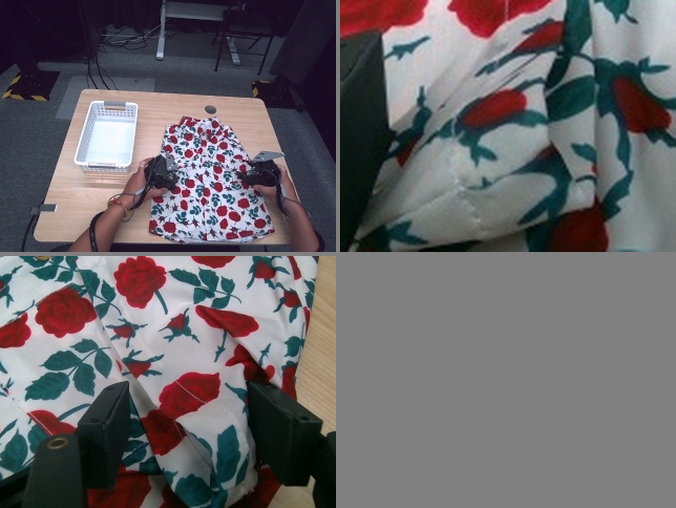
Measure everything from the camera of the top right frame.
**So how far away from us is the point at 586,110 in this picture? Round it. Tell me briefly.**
Around 10 centimetres.

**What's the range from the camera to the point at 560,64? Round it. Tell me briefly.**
About 11 centimetres from the camera.

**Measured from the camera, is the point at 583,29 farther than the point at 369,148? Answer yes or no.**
yes

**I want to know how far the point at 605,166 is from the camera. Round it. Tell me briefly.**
Depth: 10 centimetres.

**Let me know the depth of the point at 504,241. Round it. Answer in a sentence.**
Its depth is about 10 centimetres.

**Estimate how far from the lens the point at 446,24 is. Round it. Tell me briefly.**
12 centimetres or so.

